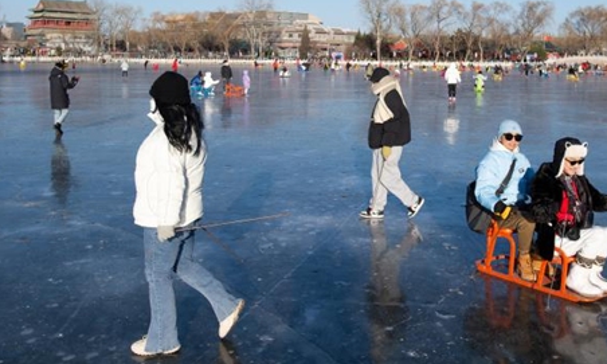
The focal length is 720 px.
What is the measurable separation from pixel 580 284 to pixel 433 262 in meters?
1.22

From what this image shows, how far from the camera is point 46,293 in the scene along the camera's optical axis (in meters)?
4.88

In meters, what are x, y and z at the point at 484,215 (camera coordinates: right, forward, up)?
(1.21, 4.79, -0.23)

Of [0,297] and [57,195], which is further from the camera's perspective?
[57,195]

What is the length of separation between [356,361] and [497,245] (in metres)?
2.49

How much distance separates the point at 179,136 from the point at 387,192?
393cm

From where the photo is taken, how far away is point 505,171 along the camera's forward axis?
184 inches

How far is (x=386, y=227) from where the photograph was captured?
6506 millimetres

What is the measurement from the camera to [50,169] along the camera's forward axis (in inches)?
382

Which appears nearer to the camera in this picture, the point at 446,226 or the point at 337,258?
the point at 337,258

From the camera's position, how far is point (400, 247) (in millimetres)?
5854

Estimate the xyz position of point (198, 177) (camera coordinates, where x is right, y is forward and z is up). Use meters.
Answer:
(-0.54, 3.78, 0.02)

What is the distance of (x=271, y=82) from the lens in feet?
130

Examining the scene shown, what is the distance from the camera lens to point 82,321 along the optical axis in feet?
14.4

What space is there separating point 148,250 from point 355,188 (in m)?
4.73

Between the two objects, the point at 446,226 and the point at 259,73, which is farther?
the point at 259,73

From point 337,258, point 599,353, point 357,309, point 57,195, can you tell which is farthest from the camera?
point 57,195

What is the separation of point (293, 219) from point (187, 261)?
2.97m

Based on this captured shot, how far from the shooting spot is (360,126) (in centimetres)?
1517

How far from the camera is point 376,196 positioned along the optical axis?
6765 mm

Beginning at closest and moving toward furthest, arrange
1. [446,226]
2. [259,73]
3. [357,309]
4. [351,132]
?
[357,309] < [446,226] < [351,132] < [259,73]

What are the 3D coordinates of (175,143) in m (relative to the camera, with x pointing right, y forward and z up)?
(-0.62, 3.59, 0.19)

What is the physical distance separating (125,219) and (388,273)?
9.35 feet
